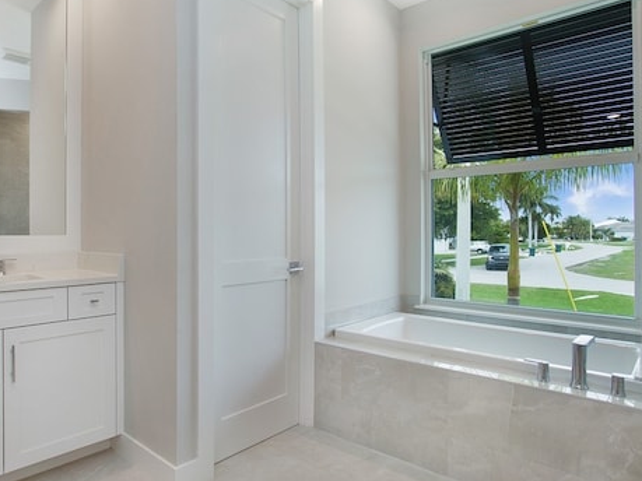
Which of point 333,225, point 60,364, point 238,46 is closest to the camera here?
point 60,364

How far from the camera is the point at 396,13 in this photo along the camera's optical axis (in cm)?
341

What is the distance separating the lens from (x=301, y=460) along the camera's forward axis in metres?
2.21

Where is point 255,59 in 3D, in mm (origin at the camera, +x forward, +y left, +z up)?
(2353, 359, 973)

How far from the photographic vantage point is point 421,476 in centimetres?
211

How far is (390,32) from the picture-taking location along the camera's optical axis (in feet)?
11.0

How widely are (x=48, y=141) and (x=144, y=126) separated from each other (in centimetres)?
75

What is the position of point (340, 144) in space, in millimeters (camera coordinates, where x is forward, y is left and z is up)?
(2844, -114, 608)

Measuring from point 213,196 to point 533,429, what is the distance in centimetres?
164

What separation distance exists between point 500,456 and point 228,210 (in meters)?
1.62

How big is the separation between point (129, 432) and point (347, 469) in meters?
1.06

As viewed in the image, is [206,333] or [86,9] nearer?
[206,333]

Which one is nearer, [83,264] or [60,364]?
[60,364]

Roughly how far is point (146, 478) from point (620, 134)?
312cm

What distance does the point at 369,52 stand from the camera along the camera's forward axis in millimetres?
3111

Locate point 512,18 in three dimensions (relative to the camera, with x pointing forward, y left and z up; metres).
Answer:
(3.03, -1.23, 1.45)

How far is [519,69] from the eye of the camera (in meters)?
3.09

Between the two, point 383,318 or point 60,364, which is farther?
point 383,318

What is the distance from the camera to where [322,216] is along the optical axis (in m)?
2.65

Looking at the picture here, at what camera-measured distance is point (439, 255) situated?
345cm

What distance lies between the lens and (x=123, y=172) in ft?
6.86

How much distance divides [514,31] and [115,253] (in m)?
2.88

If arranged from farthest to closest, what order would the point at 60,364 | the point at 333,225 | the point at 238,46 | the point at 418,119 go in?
the point at 418,119
the point at 333,225
the point at 238,46
the point at 60,364
